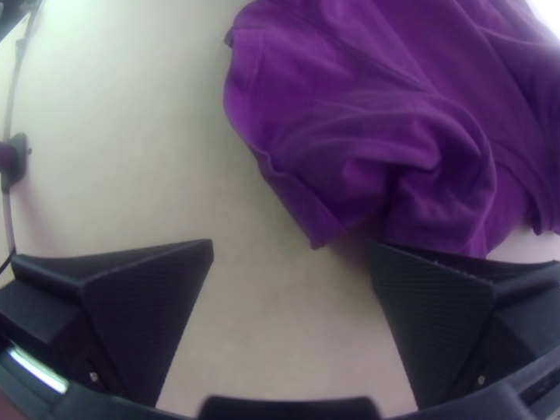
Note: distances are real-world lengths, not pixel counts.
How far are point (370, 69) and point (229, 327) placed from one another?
0.541 ft

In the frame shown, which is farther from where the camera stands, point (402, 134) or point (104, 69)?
point (104, 69)

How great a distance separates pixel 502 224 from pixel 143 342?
0.198m

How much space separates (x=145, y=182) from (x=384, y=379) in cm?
20.6

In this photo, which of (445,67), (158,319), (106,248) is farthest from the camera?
(106,248)

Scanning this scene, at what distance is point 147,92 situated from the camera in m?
0.155

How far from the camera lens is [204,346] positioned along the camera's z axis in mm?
150

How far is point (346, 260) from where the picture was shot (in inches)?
5.94

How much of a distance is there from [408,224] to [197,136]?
0.418 ft

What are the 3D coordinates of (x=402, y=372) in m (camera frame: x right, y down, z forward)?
(0.083, 0.118, 0.148)

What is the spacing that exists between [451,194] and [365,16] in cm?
11.3

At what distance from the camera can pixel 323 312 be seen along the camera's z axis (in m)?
0.150

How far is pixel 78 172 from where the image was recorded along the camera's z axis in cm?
15.4

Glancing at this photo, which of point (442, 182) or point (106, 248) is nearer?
point (442, 182)

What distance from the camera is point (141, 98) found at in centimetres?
15.5

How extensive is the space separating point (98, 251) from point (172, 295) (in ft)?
0.365

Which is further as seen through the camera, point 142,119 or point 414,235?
point 142,119

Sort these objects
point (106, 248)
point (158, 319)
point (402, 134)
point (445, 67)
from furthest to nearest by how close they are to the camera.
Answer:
point (106, 248) → point (445, 67) → point (402, 134) → point (158, 319)

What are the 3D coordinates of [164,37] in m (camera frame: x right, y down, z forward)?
(-0.090, -0.126, 0.157)

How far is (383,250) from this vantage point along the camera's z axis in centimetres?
9.8

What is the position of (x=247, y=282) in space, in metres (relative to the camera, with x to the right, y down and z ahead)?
(-0.019, 0.042, 0.151)

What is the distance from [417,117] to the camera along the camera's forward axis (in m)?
0.094

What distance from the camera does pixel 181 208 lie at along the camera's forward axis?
15.3 centimetres
